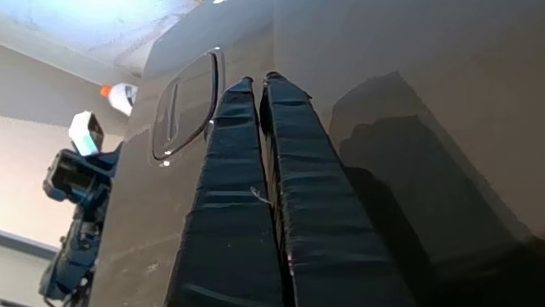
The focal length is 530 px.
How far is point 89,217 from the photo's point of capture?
2.237ft

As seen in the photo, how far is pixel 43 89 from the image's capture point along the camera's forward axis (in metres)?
1.295

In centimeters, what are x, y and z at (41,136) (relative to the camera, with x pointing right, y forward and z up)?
(-55.5, 121.3, 3.9)

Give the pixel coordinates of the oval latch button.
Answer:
[188,104]

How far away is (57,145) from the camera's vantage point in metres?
1.217

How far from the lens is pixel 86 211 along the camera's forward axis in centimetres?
67.5

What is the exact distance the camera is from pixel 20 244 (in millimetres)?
1055

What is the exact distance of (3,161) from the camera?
1124mm

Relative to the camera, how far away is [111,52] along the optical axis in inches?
53.31

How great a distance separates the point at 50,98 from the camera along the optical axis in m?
1.292
